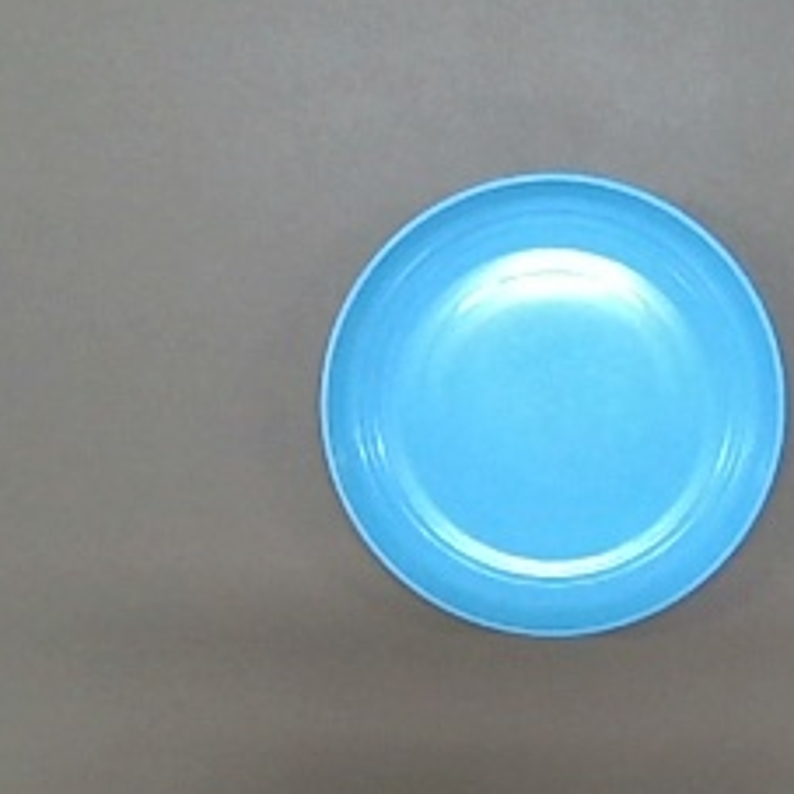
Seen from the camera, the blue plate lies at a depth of 59.1 centimetres.
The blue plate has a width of 19.5 centimetres.
